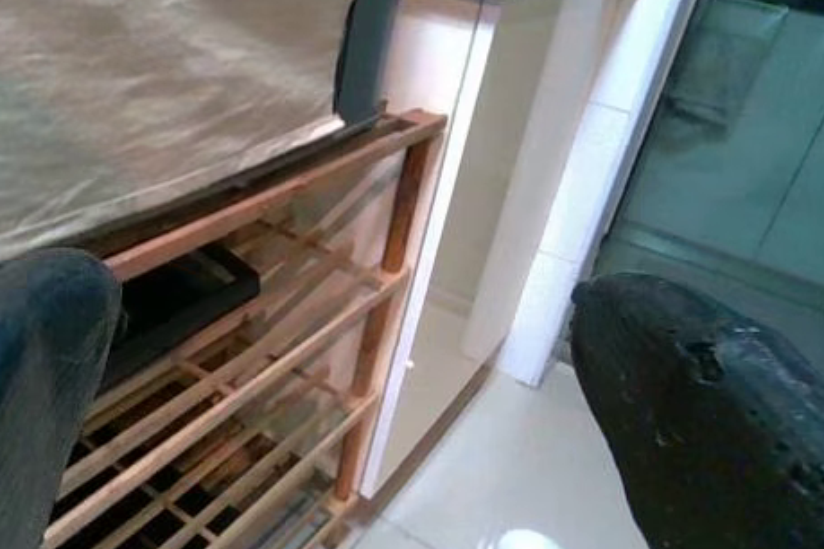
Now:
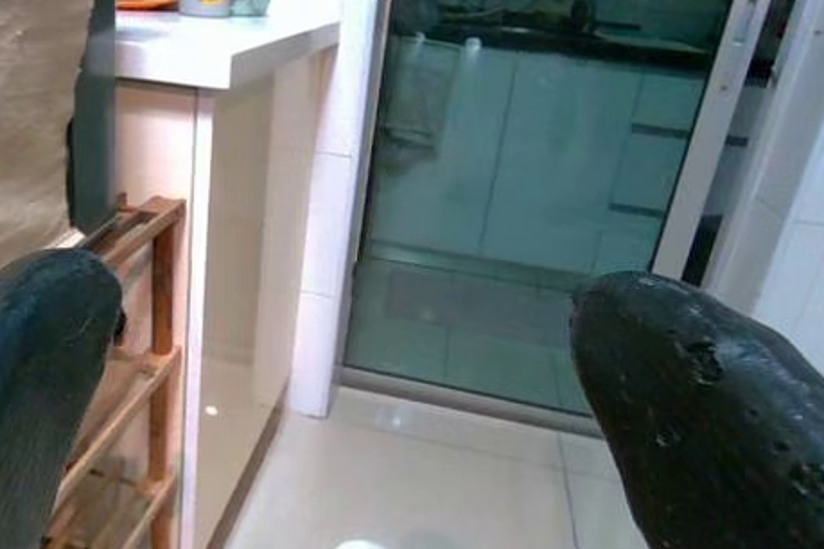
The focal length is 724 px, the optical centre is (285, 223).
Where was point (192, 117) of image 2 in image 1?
[473, 27]
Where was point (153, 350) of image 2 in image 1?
[382, 266]
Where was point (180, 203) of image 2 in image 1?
[441, 118]
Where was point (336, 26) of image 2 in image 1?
out of view
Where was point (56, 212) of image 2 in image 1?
[322, 93]
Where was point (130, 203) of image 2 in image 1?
[389, 110]
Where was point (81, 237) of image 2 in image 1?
[340, 126]
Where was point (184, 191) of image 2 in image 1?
[447, 105]
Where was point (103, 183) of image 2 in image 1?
[369, 77]
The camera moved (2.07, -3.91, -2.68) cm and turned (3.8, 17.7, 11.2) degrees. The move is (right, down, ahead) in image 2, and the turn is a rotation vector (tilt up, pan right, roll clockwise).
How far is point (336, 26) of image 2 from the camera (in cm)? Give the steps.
In image 1: out of view, so can't triangulate
Depth by eye ~ 110.9 cm
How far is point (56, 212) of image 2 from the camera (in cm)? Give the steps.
In image 1: (322, 93)
Lens distortion: small
With the camera's turn undone = (322, 93) rotated by (-3.8, -17.7, -11.2) degrees = (74, 156)
Shift in y = 156 - 212 = -56 px
Pixels from centre = 156 - 223 = -67 px
Depth = (focal length * move down - pixels from centre * move ahead) / shift = (724 * (-3.91) - (-67) * (-2.68)) / (-56) = (-2830.84 - 179.56) / (-56) = -3010.4 / (-56) = 53.8 cm
